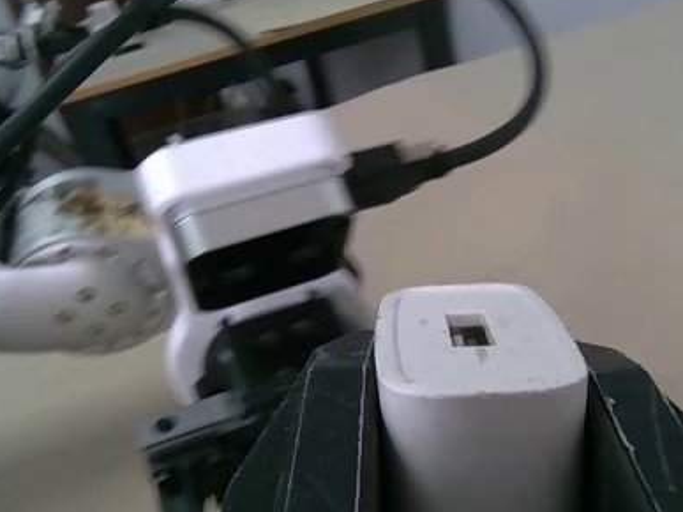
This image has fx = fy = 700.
* **point (221, 348) depth value (cm):** 19.8
* **real distance point (233, 415) to point (67, 210) (cm):** 12.3
* **white charger in view:** yes
